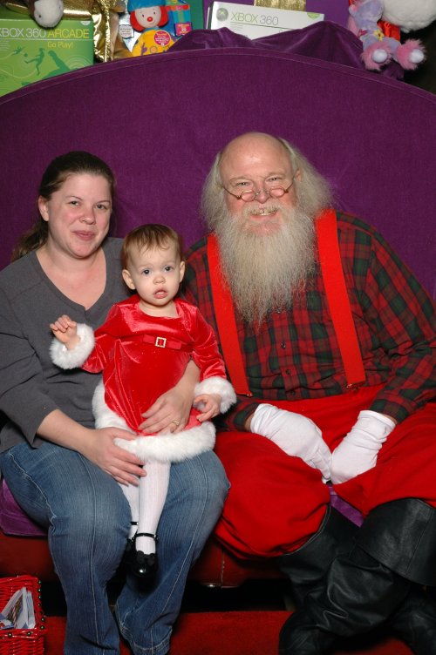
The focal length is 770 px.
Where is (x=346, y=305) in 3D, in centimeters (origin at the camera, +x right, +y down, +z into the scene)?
(40, -7, 239)

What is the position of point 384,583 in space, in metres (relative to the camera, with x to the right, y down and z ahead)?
(0.42, 0.64, 1.93)

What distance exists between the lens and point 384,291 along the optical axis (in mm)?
2400

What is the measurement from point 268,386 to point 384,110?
1.18 m

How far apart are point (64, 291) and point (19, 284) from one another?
13 centimetres

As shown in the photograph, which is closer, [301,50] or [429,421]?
[429,421]

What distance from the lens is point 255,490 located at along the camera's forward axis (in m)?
2.06

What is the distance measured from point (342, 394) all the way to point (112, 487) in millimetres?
827

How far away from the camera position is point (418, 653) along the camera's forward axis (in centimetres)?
209

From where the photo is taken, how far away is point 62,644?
7.46 feet

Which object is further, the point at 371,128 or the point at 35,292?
the point at 371,128

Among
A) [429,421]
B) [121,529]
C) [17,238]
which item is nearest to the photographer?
[121,529]

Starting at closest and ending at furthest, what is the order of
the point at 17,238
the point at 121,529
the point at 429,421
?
the point at 121,529 < the point at 429,421 < the point at 17,238

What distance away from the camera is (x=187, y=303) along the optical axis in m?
2.21

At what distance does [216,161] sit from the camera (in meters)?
2.67

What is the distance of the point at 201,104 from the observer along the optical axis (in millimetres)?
2854

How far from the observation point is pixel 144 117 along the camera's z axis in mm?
2836

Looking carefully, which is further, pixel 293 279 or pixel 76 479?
pixel 293 279

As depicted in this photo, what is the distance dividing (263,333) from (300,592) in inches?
32.3

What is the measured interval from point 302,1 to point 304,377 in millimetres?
1815

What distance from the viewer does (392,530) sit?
6.37 ft

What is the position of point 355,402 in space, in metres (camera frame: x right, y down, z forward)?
(0.43, 0.23, 2.40)

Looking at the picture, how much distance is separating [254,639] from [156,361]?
91cm
